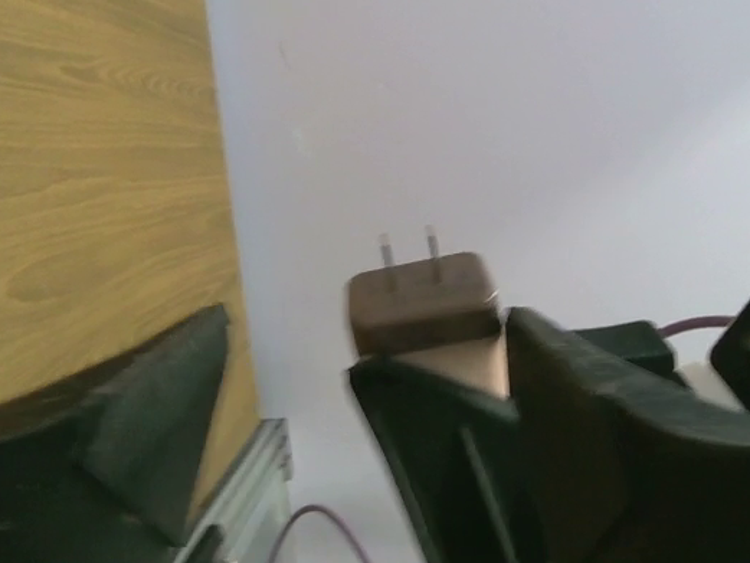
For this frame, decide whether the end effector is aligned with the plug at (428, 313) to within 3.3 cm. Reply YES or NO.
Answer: YES
